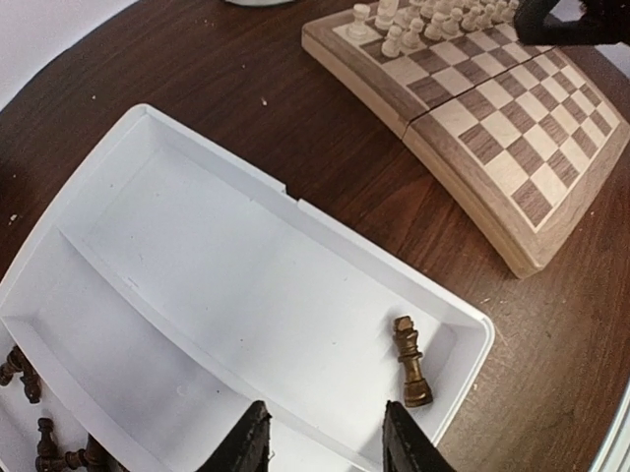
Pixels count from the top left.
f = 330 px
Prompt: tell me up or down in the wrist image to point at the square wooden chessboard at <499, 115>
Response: up

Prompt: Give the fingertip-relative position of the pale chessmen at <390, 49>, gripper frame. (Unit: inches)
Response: 2.1 right, 5.4 up, 8.9 forward

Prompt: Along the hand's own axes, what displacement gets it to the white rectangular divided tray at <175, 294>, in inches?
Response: 3.8 left, 0.9 down, 4.0 forward

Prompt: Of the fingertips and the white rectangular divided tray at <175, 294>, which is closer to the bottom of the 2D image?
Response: the fingertips

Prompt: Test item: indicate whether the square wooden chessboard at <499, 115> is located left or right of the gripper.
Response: right

